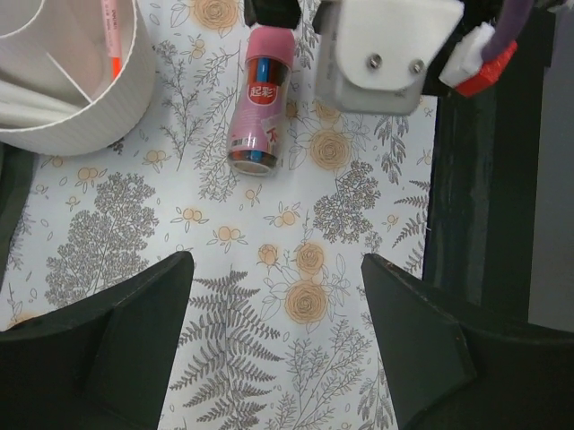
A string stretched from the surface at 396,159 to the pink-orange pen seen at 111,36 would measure 0.266 meters.
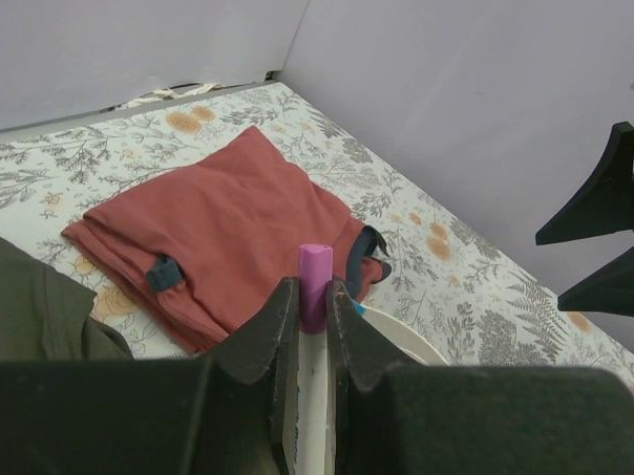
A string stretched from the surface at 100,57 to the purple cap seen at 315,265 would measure 0.406 meters.
